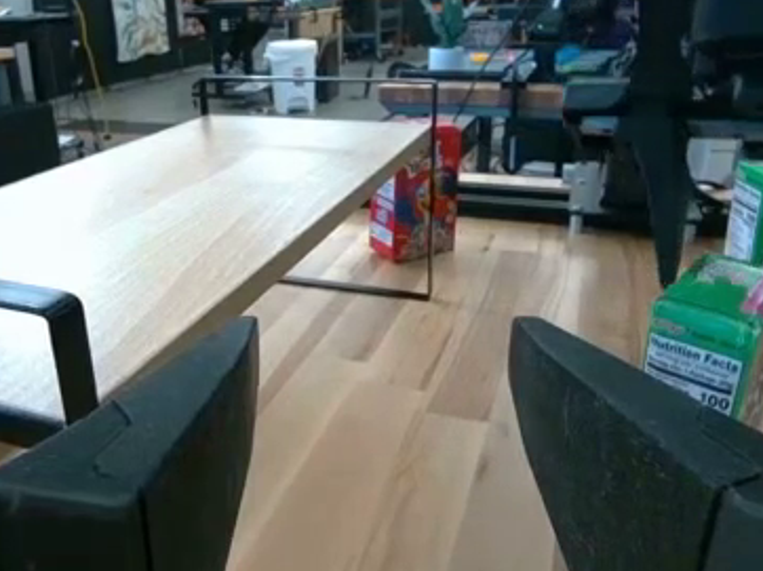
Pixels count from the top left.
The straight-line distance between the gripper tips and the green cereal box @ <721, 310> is 8.6 inches.
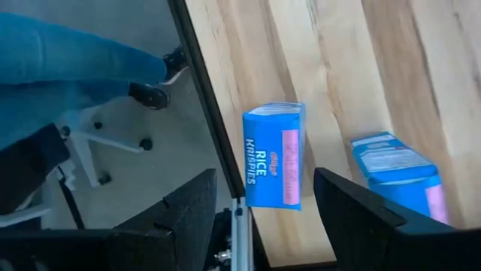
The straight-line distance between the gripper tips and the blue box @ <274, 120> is 2.5 inches.
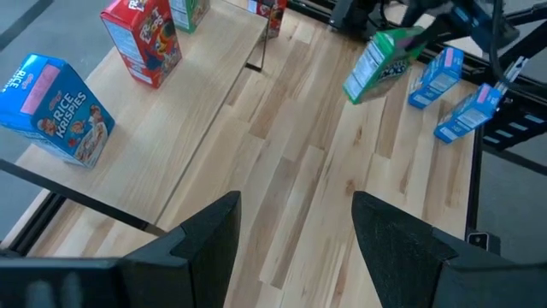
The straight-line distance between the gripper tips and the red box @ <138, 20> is 12.4 inches.
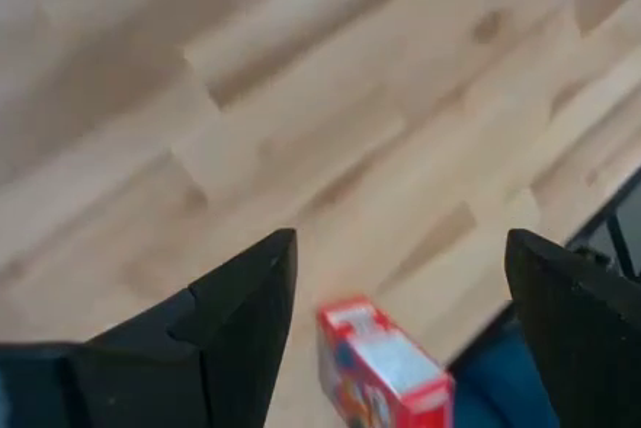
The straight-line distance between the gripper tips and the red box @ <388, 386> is 8.0 inches.
